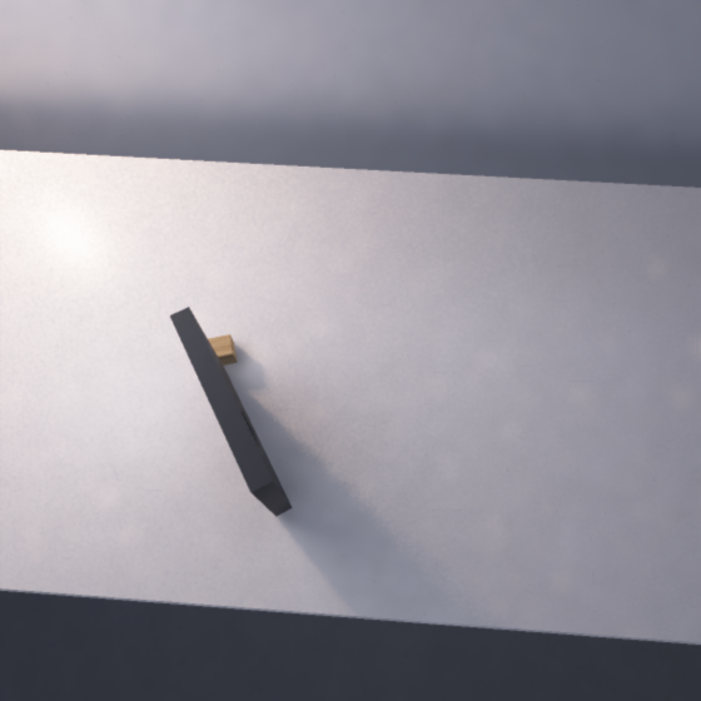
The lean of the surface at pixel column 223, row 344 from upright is 89 deg.
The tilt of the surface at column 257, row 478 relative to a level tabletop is 1 deg.
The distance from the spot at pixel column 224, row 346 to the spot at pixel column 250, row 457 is 228 mm.
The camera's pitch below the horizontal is 66 deg.
